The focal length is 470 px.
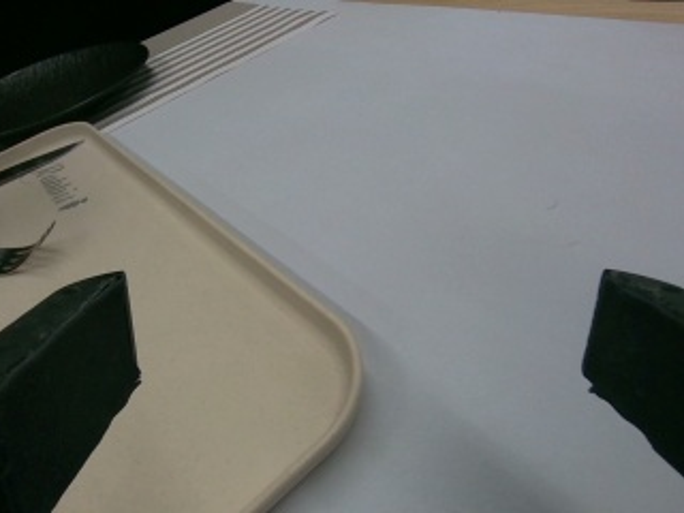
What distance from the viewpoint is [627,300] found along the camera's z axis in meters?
0.08

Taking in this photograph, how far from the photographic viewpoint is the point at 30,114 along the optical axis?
17.23 inches

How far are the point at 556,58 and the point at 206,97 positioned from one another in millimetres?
275

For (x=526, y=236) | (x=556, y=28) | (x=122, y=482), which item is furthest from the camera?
(x=556, y=28)

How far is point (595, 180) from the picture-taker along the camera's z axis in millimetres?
223

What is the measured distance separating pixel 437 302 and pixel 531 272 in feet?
0.13

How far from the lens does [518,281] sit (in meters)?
0.18

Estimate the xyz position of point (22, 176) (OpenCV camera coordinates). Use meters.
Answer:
(-0.247, -0.062, 0.344)

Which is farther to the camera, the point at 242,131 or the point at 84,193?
the point at 242,131

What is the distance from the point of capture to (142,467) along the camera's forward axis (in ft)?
0.49

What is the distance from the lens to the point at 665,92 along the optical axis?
27.1cm

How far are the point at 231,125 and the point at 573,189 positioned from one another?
236 mm

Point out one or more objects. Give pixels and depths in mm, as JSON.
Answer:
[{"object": "tray", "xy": [214, 321], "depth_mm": 193}, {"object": "fork", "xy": [3, 257], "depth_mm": 255}, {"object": "knife", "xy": [3, 178], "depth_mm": 340}, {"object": "black textured oval dish", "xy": [45, 90], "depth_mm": 472}]

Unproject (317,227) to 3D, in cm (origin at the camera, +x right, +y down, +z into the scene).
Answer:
(-1.3, -1.4, 23.3)

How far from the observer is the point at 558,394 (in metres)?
0.15

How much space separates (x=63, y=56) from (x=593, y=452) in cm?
59.6

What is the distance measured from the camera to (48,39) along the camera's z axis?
1.825 ft

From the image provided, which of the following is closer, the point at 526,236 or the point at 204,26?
the point at 526,236
